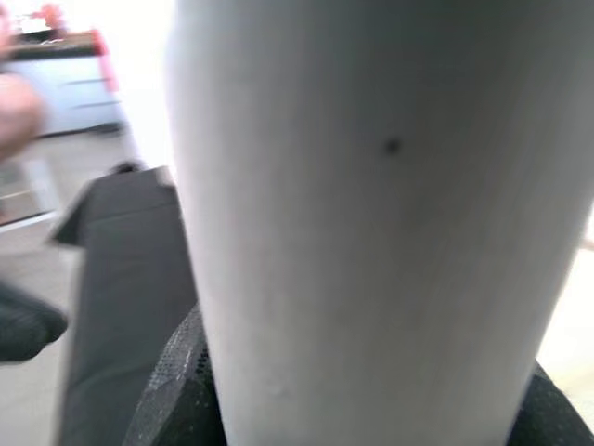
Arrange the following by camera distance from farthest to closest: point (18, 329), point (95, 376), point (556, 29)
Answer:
point (95, 376) > point (18, 329) > point (556, 29)

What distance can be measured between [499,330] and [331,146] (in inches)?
1.47

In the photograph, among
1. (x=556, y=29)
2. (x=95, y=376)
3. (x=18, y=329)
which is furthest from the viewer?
(x=95, y=376)

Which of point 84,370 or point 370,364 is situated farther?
point 84,370

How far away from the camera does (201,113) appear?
0.155ft

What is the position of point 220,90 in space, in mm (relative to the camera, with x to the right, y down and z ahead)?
(-9, -15, 45)

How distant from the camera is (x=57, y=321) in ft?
0.464

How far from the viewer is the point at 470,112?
0.042 meters

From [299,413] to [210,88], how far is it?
51 mm

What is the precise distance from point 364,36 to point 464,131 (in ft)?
0.051

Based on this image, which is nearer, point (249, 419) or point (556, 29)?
point (556, 29)

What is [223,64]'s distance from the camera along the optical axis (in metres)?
0.043

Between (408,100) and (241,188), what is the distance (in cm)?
2.3

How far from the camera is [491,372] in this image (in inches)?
2.30

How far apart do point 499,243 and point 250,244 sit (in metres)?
0.033

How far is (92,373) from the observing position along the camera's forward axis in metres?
0.284

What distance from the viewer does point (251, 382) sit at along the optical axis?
0.199 ft

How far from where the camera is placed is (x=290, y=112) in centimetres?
4.4

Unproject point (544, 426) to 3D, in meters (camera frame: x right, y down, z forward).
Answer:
(0.040, 0.033, 0.060)

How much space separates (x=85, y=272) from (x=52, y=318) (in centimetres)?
28.4

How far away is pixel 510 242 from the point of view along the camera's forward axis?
0.049m

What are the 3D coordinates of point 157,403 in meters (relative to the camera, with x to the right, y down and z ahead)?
(-0.022, 0.029, 0.059)
